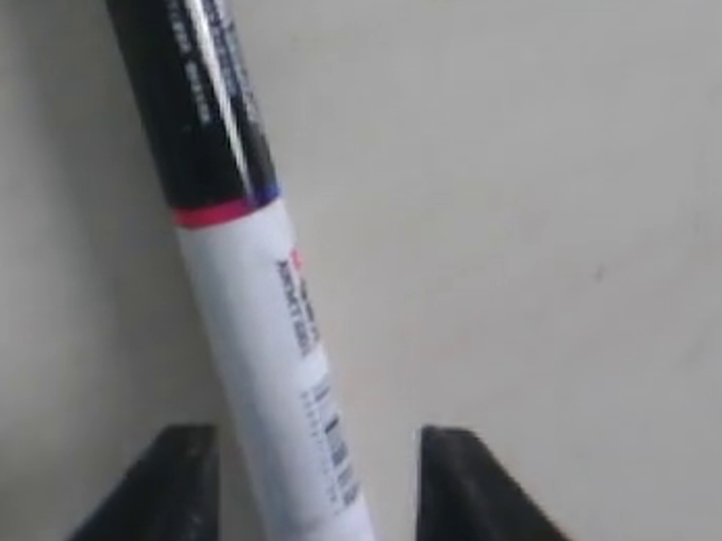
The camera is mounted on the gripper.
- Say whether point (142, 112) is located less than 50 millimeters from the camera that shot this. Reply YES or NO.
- NO
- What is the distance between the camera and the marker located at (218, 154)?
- Approximately 121 millimeters
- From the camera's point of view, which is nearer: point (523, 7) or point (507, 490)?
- Point (507, 490)
